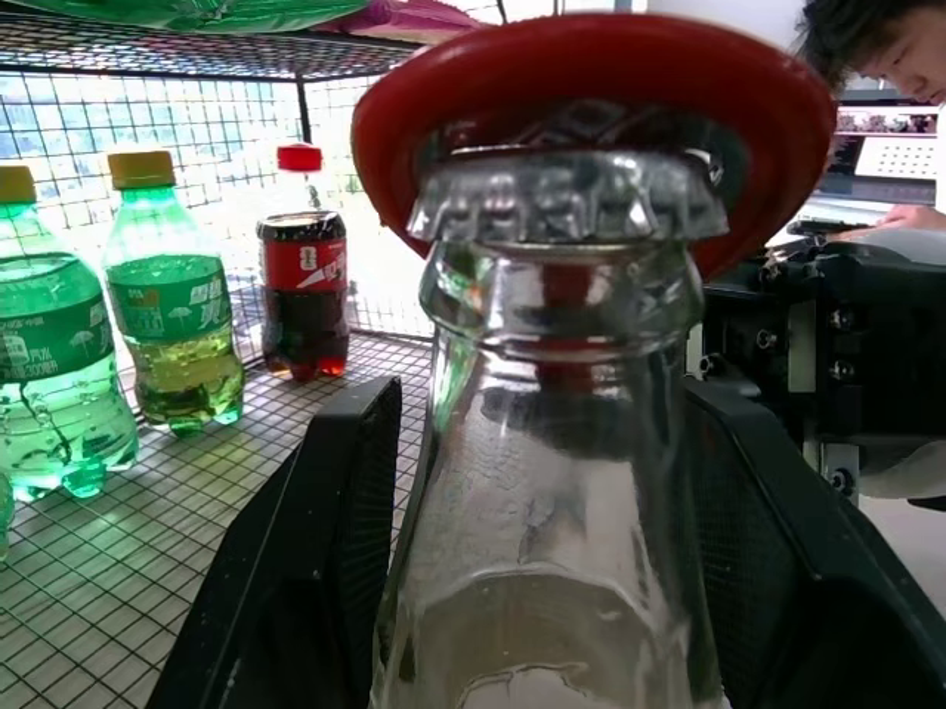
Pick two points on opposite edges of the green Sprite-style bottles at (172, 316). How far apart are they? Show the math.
Real size ≈ 15.7 cm
Edge pixels: (139, 153), (196, 428)
Size in pixels = √((196 − 139)² + (428 − 153)²) = 281 px
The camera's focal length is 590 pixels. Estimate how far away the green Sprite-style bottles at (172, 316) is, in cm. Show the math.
Distance = focal length × real size / size in pixels = 590 × 15.7 / 281 = 33.0 cm
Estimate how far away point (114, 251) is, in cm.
30.3
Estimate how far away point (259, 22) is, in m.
0.184
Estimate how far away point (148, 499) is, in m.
0.295
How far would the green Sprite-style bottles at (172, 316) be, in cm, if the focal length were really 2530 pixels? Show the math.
Distance = focal length × real size / size in pixels = 2530 × 15.7 / 281 = 141.4 cm
